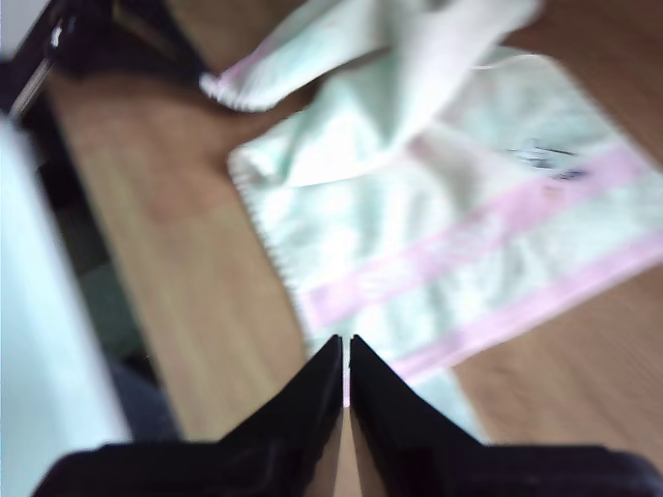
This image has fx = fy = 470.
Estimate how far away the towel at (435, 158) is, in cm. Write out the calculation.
Actual size ≈ 21.7 cm
Edges: (267, 249), (574, 83)
Apparent size = √((574 − 267)² + (249 − 83)²) = 349 px
Depth = focal length × actual size / apparent size = 470 × 21.7 / 349 = 29.2 cm
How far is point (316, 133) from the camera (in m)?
0.269
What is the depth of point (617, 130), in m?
0.278
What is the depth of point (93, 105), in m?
0.335
